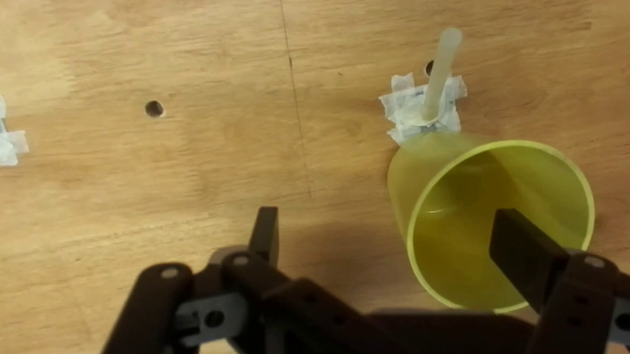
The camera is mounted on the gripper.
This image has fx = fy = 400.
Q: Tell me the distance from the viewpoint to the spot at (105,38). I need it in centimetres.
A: 20.8 centimeters
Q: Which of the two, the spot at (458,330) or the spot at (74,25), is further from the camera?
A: the spot at (74,25)
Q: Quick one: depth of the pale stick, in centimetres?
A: 16.1 centimeters
